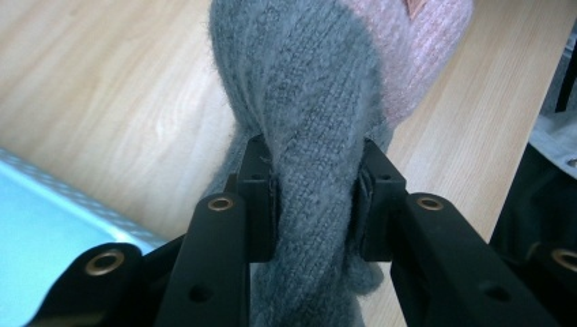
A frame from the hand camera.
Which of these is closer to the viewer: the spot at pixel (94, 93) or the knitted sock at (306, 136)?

The knitted sock at (306, 136).

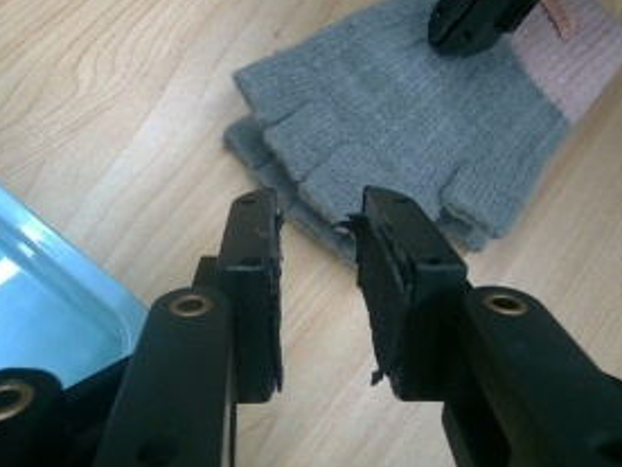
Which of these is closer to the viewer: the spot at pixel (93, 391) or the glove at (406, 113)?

The spot at pixel (93, 391).

